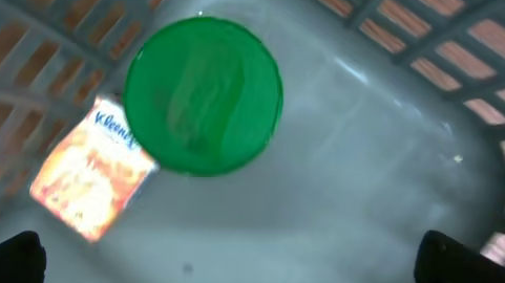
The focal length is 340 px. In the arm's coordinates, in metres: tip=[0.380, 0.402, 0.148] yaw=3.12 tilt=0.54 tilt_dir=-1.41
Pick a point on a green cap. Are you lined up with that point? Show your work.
Green cap: pixel (203, 98)
Going straight down, the gripper lands at: (230, 198)
Gap right in the image ≈ -0.008 m
Gap up in the image ≈ 0.052 m
Image right, in the arm's axes = (cos(yaw), sin(yaw)) = (cos(3.12), sin(3.12)) = (-1.000, 0.022)
Image up, in the arm's axes = (-sin(yaw), cos(yaw)) = (-0.022, -1.000)
Move = gap right × image right + gap up × image up = -0.008 × (-1.000, 0.022) + 0.052 × (-0.022, -1.000) = (0.007, -0.052) m
Goal = tip + move = (0.380, 0.402) + (0.007, -0.052) = (0.387, 0.350) m
Distance to move = √(0.007² + (-0.052)²) = 0.052 m
Lined up (within 0.02 m)? 0.052 ≥ 0.02, so no
